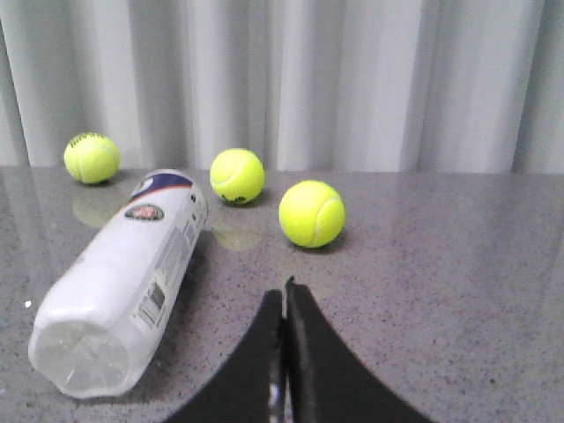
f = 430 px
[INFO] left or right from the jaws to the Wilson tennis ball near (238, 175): left
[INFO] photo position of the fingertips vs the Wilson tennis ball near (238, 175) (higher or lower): lower
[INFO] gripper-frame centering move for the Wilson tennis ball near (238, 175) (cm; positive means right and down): -5.5, 8.3
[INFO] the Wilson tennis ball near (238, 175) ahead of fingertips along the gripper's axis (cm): 40.1
